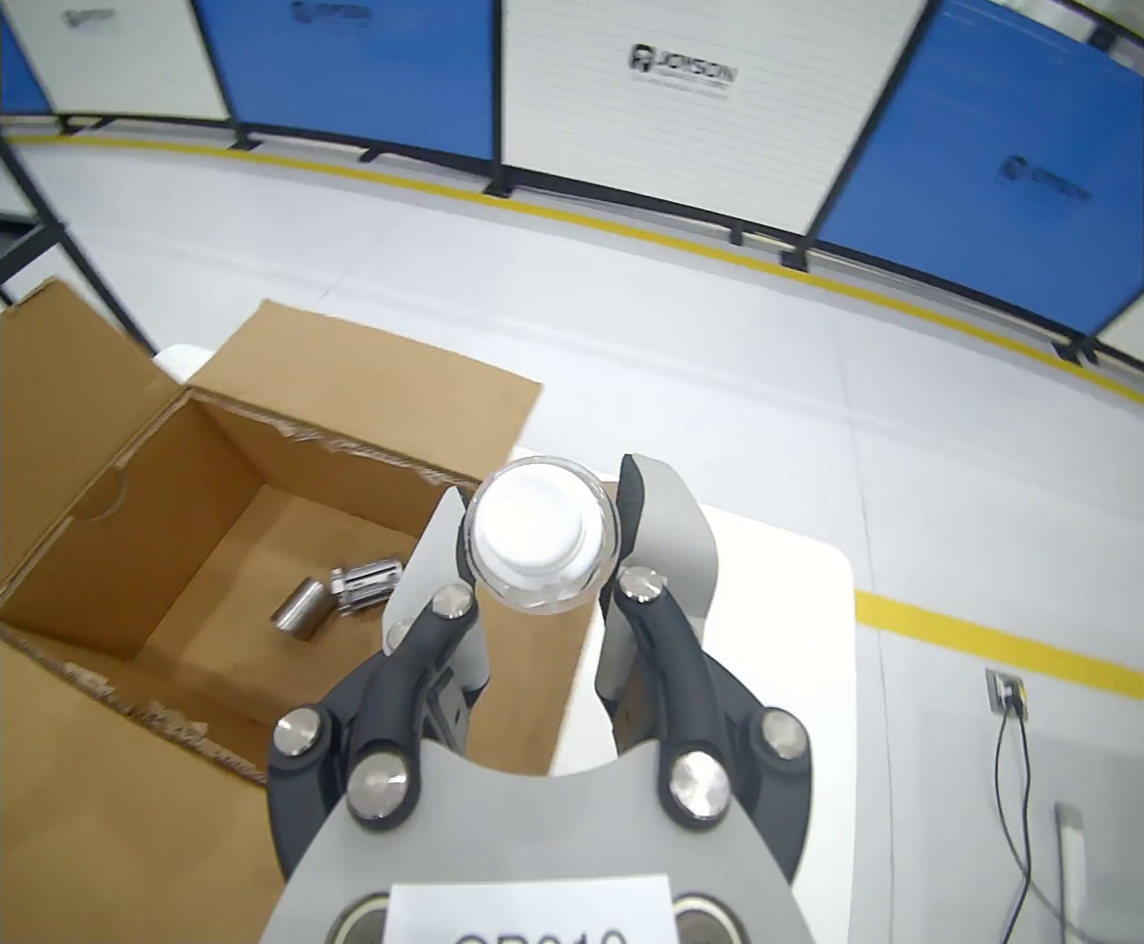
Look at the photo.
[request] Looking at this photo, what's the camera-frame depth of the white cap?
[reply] approx. 10.2 cm
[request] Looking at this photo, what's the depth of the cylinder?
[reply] approx. 40.1 cm
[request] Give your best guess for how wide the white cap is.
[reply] approx. 3.1 cm
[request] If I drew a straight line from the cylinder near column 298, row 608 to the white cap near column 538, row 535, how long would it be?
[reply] approx. 39.8 cm
